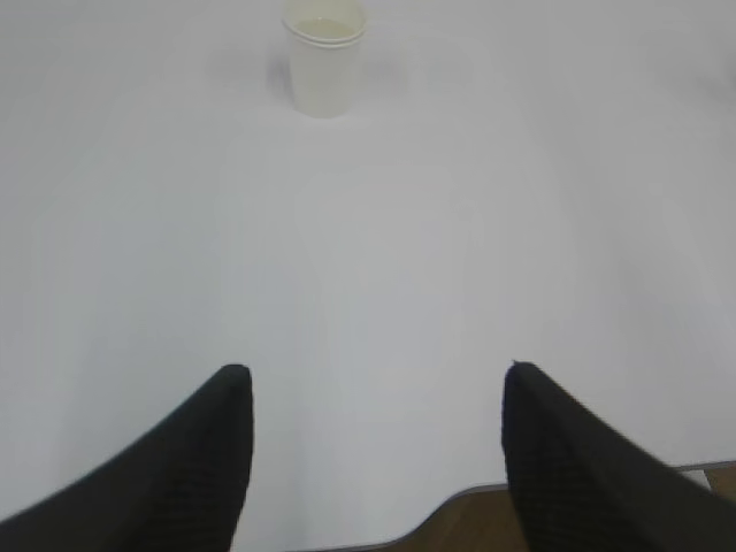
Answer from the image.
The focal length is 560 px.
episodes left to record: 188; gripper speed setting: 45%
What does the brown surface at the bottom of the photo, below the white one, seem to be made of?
It seems to be made of wood.
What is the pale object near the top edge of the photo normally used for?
It is normally used for holding a drink.
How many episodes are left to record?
There are 188 episodes left to record.
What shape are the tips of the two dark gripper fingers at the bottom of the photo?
Rounded points
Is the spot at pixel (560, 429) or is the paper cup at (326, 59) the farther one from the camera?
the paper cup at (326, 59)
